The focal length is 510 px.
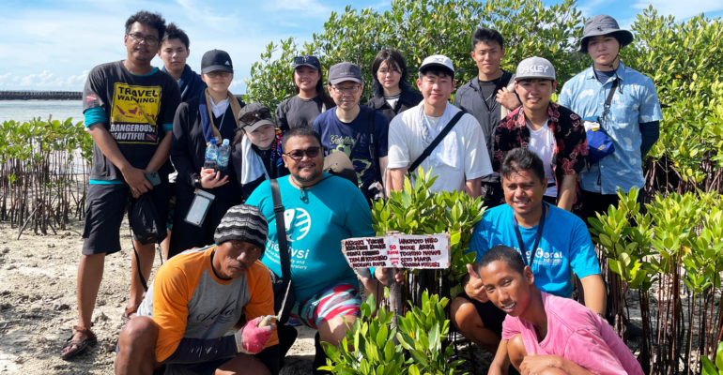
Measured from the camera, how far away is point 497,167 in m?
4.11

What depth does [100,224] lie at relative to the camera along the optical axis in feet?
13.1

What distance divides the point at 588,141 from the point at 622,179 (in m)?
0.47

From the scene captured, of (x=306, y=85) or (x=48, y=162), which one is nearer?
(x=306, y=85)

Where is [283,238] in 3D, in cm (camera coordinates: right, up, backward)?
(-51, -33, -332)

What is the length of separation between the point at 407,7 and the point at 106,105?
4673mm

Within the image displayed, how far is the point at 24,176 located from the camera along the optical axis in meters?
7.37

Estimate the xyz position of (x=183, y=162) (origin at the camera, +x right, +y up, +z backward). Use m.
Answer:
(-1.45, 0.20, -4.16)

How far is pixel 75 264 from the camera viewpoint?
599 centimetres

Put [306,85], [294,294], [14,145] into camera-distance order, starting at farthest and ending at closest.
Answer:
[14,145] → [306,85] → [294,294]

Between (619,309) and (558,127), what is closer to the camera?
(619,309)

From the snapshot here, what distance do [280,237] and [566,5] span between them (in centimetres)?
608

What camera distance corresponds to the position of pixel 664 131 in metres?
5.62

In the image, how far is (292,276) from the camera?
3.40m

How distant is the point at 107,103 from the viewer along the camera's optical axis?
417cm

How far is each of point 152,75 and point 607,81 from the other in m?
3.83

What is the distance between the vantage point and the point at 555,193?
3.79 m

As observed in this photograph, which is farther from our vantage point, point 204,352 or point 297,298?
point 297,298

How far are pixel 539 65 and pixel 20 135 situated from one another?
728 cm

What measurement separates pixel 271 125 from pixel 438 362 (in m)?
2.34

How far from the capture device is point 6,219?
7945 millimetres

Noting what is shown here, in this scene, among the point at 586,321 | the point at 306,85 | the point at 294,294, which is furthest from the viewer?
the point at 306,85

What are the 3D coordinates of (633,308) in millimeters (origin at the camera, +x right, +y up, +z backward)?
(2476, -1108, -4645)
